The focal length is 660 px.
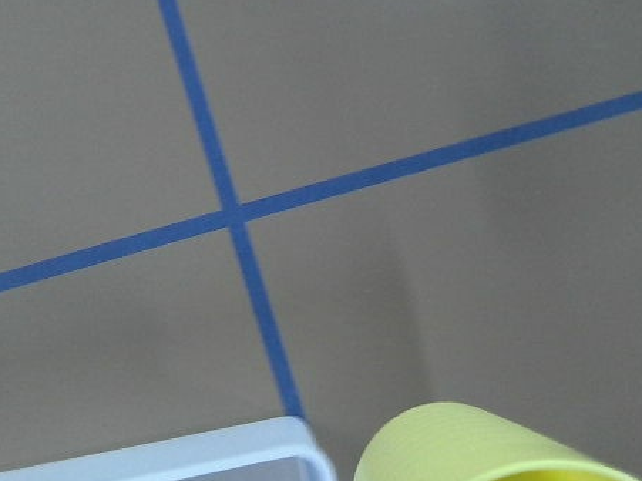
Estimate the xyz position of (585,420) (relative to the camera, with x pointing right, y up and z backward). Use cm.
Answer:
(14.6, -9.9, -36.7)

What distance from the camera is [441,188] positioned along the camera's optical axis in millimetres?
371

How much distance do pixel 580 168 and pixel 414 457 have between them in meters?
0.242

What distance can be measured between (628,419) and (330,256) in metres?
0.187

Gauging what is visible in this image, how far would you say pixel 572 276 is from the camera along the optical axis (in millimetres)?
371

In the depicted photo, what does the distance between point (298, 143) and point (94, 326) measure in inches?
5.92

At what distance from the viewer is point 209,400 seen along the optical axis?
0.361 meters

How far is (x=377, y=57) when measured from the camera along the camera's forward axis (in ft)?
1.223

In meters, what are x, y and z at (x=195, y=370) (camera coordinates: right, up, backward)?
(-0.068, -0.071, -0.361)

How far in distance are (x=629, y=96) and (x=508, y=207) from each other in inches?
3.74

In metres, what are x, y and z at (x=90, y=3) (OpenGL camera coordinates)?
(-0.129, 0.133, -0.369)

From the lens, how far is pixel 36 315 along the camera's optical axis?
1.180 ft

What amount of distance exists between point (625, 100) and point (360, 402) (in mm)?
227

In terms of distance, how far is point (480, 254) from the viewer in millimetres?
370

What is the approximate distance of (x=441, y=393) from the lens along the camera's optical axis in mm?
365

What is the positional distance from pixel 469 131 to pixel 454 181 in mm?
29

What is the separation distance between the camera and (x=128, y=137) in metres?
0.366

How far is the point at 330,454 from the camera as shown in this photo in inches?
14.22
